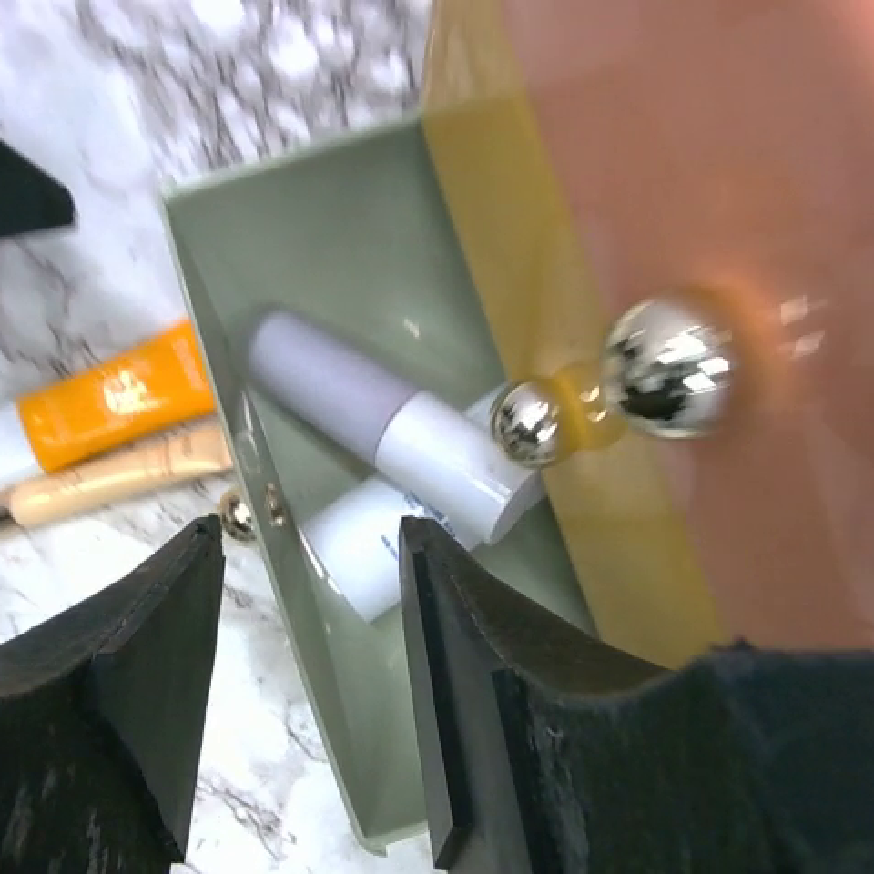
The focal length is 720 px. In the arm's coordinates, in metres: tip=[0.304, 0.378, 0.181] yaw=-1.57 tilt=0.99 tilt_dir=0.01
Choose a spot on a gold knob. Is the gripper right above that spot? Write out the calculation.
Gold knob: pixel (674, 365)
Spot straight below the gripper: (331, 532)
Error right in the picture ~ 0.059 m
Error up in the picture ~ 0.027 m
Picture right, in the arm's axes = (cos(yaw), sin(yaw)) = (cos(-1.57), sin(-1.57)) = (0.001, -1.000)
Picture up, in the arm's axes = (-sin(yaw), cos(yaw)) = (1.000, 0.001)
Move = error right * picture right + error up * picture up = 0.059 * (0.001, -1.000) + 0.027 * (1.000, 0.001) = (0.027, -0.059) m
Goal = tip + move = (0.304, 0.378) + (0.027, -0.059) = (0.331, 0.319) m
Length of the move = sqrt(0.027**2 + (-0.059)**2) = 0.065 m
Lined up (within 0.02 m)? 0.065 >= 0.02, so no
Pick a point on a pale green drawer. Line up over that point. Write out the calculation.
Pale green drawer: pixel (303, 274)
Spot straight below the gripper: (331, 532)
Error right in the picture ~ -0.009 m
Error up in the picture ~ 0.094 m
Picture right, in the arm's axes = (cos(yaw), sin(yaw)) = (cos(-1.57), sin(-1.57)) = (0.001, -1.000)
Picture up, in the arm's axes = (-sin(yaw), cos(yaw)) = (1.000, 0.001)
Move = error right * picture right + error up * picture up = -0.009 * (0.001, -1.000) + 0.094 * (1.000, 0.001) = (0.094, 0.009) m
Goal = tip + move = (0.304, 0.378) + (0.094, 0.009) = (0.398, 0.387) m
Length of the move = sqrt(0.094**2 + 0.009**2) = 0.094 m
Already lined up (within 0.02 m)? 0.094 >= 0.02, so no
